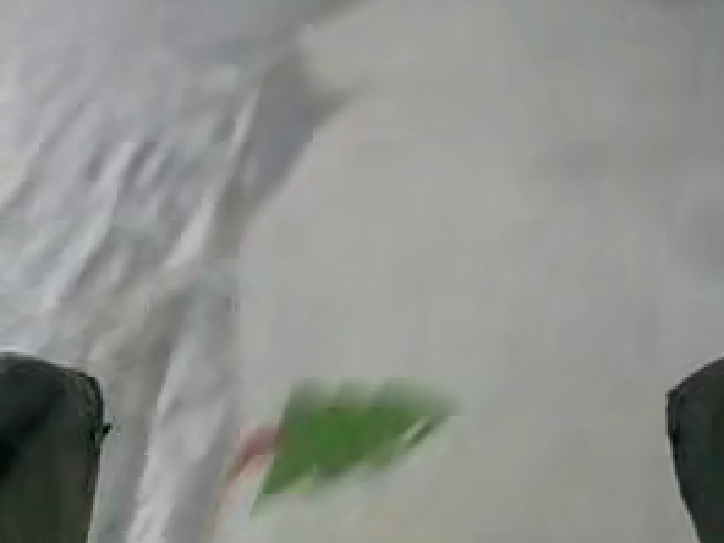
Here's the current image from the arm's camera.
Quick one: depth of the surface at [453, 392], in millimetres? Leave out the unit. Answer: 232
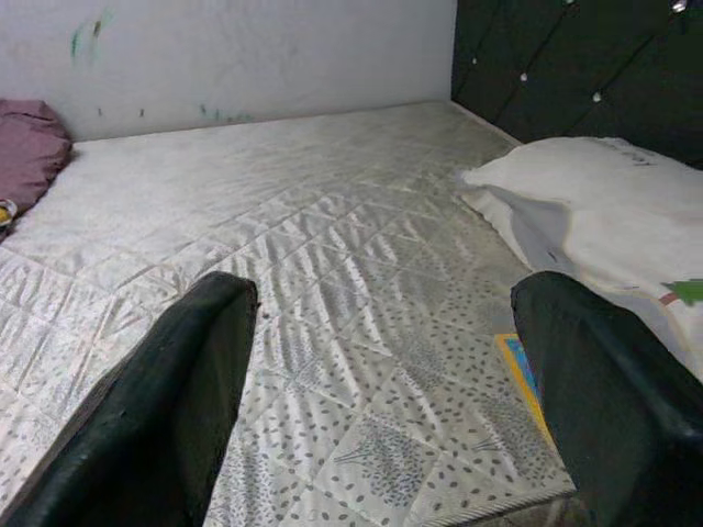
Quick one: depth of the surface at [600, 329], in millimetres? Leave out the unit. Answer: 74
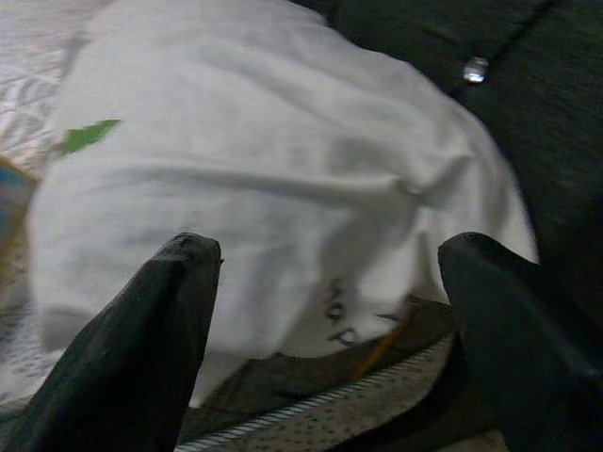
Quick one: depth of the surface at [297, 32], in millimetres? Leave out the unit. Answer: 320
